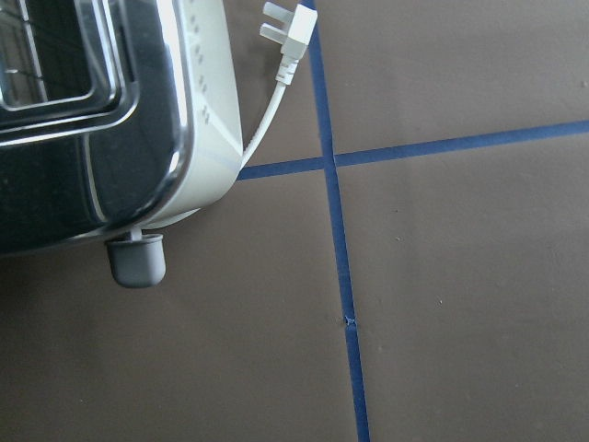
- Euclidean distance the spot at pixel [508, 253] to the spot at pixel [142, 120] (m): 0.306
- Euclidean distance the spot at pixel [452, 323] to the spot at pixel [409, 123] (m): 0.169
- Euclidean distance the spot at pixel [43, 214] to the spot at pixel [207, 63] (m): 0.108
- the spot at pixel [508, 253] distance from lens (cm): 35.1
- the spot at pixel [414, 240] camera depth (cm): 35.0
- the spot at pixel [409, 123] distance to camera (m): 0.340
